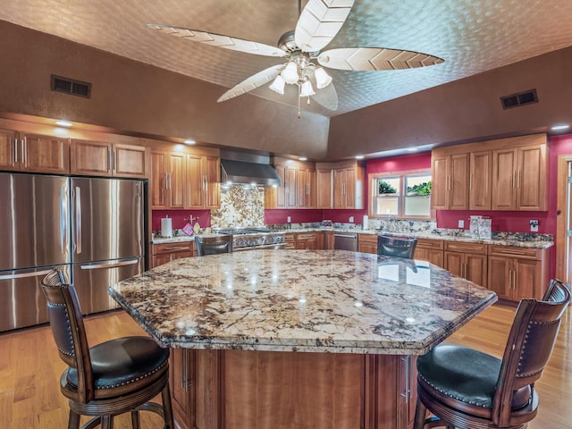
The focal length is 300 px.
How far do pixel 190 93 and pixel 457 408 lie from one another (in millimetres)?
4379

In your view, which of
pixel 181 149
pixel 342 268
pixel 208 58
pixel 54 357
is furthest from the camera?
pixel 181 149

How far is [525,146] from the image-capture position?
14.1 feet

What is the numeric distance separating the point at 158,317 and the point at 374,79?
13.0 feet

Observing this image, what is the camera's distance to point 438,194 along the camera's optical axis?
17.2 feet

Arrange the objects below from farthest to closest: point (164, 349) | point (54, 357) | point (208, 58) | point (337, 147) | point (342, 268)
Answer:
point (337, 147), point (208, 58), point (54, 357), point (342, 268), point (164, 349)

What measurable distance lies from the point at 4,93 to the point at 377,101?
4.88 metres

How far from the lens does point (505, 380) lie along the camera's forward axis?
1131 millimetres

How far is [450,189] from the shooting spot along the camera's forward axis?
16.7ft

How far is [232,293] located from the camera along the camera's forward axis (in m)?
1.66

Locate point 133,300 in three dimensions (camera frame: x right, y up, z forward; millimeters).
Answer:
(-778, -440, 1541)

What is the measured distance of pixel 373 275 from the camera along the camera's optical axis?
6.85ft

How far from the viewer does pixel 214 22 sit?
282cm

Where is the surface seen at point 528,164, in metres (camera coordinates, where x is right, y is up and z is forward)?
(3.44, 0.72, 4.28)

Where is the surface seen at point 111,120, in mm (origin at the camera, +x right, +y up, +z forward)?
(-2181, 1177, 3770)

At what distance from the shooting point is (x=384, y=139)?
214 inches

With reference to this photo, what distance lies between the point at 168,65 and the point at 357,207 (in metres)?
4.50

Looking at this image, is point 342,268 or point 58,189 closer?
point 342,268

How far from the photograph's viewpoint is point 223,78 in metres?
4.09

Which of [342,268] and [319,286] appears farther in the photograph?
[342,268]

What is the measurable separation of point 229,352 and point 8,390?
224 centimetres

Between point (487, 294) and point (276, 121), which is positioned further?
point (276, 121)

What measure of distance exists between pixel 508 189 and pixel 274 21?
406cm
